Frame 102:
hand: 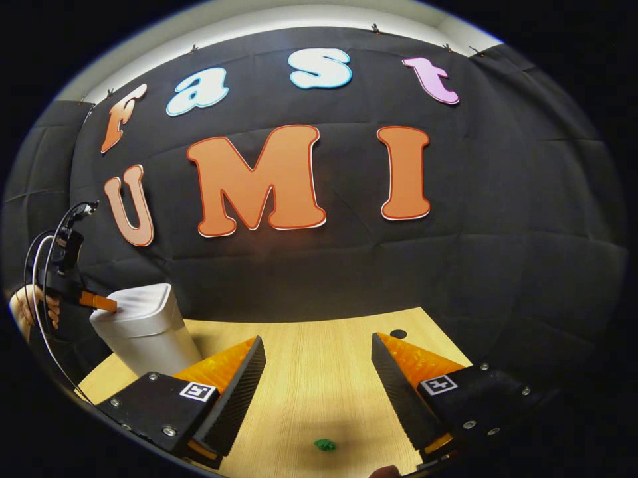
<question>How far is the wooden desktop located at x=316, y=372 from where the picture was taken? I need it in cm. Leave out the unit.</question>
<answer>40.2</answer>
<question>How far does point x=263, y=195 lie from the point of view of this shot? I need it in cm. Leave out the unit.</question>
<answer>52.1</answer>
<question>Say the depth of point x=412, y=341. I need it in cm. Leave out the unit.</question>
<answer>48.3</answer>
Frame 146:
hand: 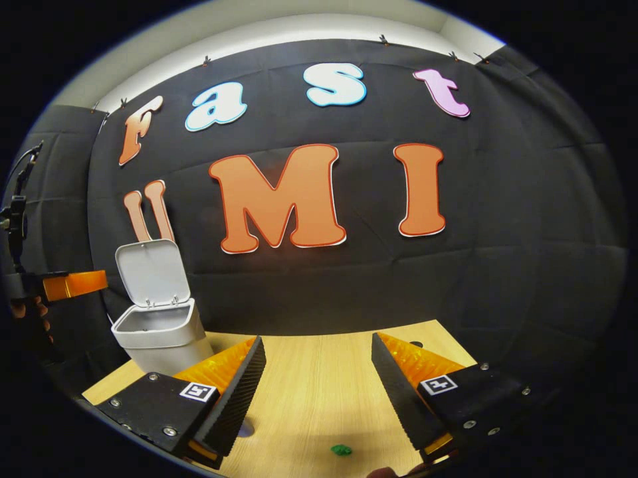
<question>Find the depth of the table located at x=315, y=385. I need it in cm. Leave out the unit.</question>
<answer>39.2</answer>
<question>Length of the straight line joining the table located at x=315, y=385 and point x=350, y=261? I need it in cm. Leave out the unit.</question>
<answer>39.1</answer>
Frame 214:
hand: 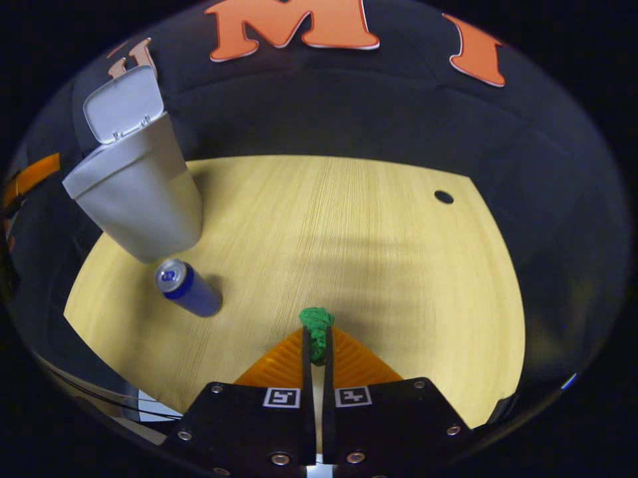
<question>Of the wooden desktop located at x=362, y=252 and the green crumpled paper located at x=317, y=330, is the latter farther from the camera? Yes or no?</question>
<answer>No</answer>
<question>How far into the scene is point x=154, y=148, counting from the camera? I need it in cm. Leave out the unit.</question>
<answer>21.1</answer>
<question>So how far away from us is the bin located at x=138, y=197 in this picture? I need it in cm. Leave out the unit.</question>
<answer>22.6</answer>
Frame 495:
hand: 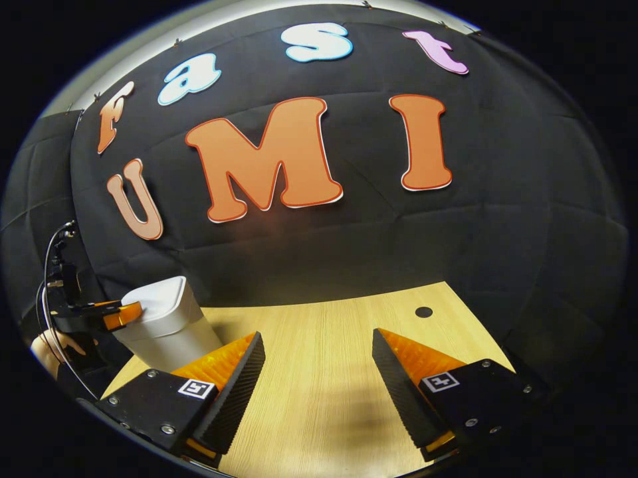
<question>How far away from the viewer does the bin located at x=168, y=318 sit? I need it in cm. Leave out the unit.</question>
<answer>27.8</answer>
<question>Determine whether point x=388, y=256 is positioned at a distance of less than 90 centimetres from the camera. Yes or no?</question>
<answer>Yes</answer>
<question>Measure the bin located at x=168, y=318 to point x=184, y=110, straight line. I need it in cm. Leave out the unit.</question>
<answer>57.9</answer>
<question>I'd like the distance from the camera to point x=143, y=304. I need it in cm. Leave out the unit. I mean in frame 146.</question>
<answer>39.1</answer>
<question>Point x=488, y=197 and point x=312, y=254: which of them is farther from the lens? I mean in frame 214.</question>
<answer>point x=488, y=197</answer>
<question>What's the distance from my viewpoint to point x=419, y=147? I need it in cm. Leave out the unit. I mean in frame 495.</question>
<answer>46.4</answer>
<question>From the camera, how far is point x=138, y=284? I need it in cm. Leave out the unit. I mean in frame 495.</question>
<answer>59.4</answer>
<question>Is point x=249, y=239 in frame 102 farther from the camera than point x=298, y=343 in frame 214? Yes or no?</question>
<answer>Yes</answer>
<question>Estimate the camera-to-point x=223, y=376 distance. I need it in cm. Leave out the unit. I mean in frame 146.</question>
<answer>7.9</answer>
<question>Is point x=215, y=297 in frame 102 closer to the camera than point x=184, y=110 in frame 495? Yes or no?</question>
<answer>No</answer>
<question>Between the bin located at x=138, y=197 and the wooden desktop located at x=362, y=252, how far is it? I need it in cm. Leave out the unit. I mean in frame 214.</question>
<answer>36.9</answer>
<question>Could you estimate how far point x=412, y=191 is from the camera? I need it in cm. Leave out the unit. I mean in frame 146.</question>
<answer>56.1</answer>
